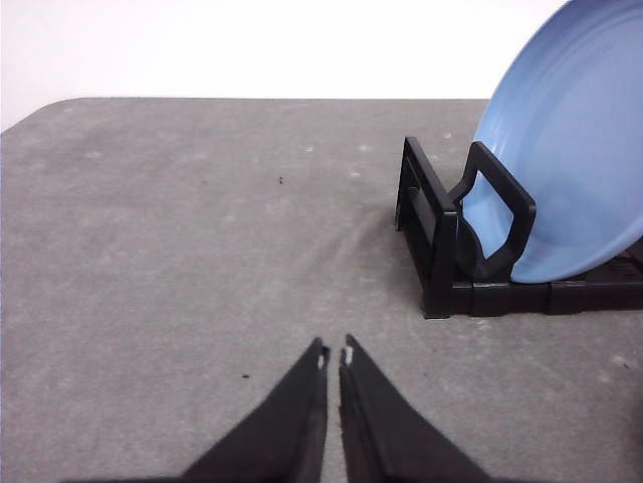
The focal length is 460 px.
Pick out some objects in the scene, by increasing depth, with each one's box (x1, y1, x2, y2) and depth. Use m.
1. black dish rack: [396, 137, 643, 318], 0.301 m
2. light blue plate: [463, 0, 643, 283], 0.327 m

